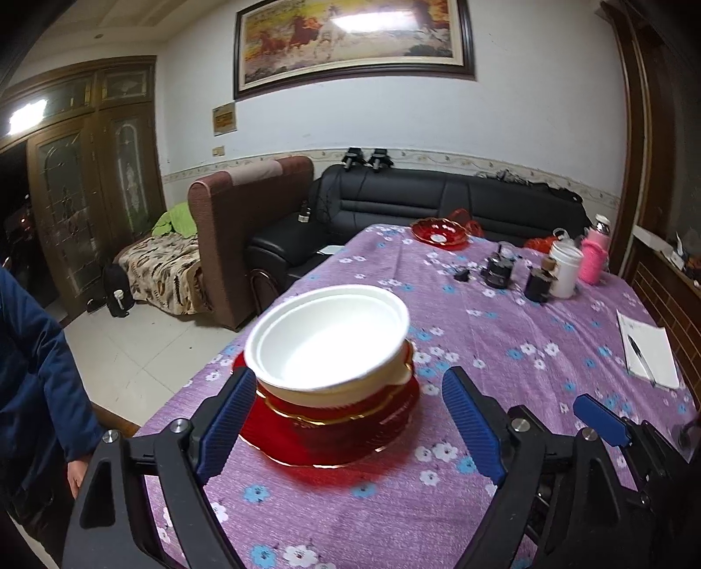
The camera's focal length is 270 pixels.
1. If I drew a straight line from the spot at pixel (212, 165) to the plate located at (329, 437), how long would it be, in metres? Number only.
2.76
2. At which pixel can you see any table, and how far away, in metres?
(503, 350), 0.36 m
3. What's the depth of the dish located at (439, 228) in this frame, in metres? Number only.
0.76
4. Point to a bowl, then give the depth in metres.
(326, 339), 0.29 m
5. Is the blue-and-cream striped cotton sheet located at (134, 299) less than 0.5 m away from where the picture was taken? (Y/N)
no blue-and-cream striped cotton sheet in this image
